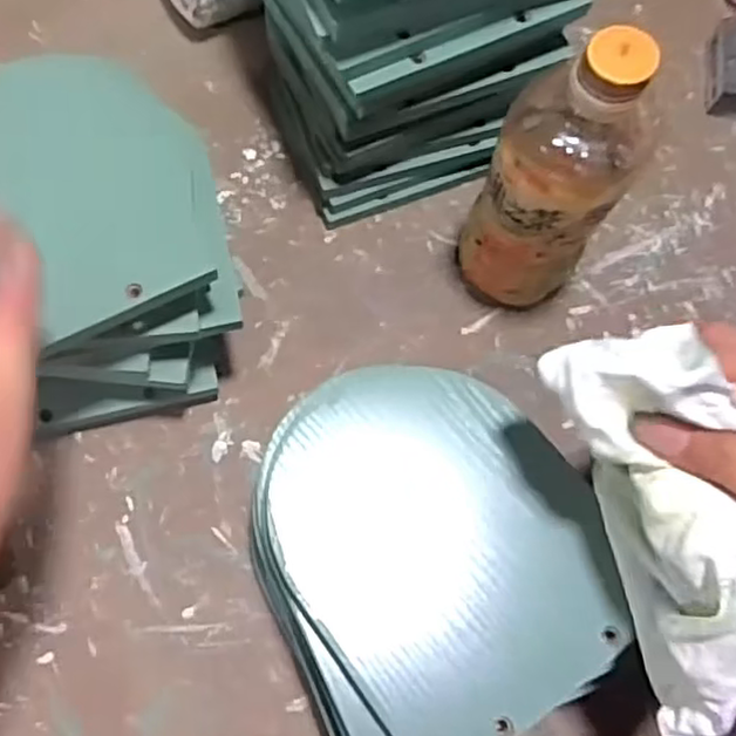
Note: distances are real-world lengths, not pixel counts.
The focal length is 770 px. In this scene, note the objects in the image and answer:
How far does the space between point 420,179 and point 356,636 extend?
1.007ft

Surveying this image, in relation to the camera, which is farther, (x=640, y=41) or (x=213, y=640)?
(x=213, y=640)

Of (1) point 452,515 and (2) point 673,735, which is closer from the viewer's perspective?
(2) point 673,735

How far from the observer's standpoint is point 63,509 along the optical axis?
0.45 m

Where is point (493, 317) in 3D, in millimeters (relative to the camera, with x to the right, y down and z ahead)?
(79, -35, 526)

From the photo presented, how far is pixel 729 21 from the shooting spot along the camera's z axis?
2.036 ft

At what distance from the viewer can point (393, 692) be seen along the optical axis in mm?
364

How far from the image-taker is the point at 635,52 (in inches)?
13.62

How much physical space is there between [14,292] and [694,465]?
0.869 ft

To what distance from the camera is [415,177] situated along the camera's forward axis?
532 millimetres

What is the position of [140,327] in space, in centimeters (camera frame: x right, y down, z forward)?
(-12.0, -2.1, 39.0)

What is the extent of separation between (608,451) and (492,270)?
188 mm

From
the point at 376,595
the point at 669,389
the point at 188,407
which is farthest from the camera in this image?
the point at 188,407

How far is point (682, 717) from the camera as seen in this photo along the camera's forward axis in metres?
0.34

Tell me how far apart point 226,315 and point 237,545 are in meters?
0.14

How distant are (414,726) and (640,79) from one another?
29.8 centimetres

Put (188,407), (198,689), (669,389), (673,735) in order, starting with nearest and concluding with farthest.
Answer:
(669,389)
(673,735)
(198,689)
(188,407)

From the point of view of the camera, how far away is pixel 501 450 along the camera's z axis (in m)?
0.40

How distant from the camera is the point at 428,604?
1.245ft

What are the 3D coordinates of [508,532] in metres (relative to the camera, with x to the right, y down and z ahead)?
(0.064, 0.078, 0.392)

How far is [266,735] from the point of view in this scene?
0.42 m

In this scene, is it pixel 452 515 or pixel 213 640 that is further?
pixel 213 640

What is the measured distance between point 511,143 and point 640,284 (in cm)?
19.4
